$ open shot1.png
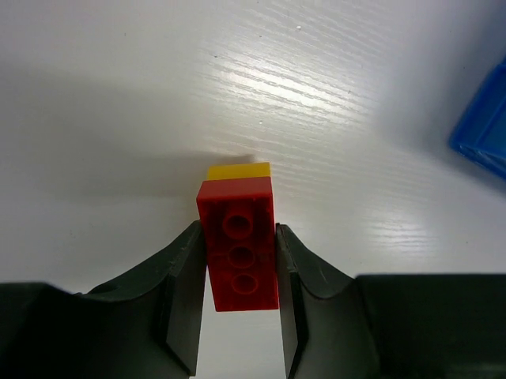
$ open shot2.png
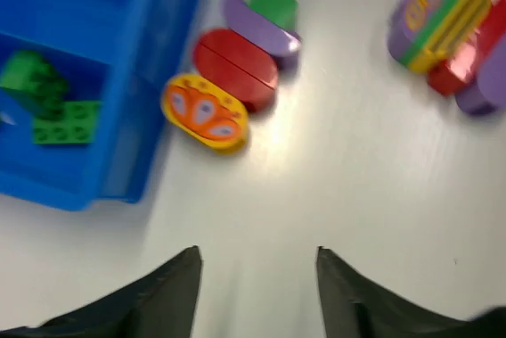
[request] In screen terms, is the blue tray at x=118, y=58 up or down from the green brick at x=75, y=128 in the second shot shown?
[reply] Up
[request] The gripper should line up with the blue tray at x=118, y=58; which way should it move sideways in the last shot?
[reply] Left
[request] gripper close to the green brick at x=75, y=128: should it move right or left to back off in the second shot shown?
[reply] Right
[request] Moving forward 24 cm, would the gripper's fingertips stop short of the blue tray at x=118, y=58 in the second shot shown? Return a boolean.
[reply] False
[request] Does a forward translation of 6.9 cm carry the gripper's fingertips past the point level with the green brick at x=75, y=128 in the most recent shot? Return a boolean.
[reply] False
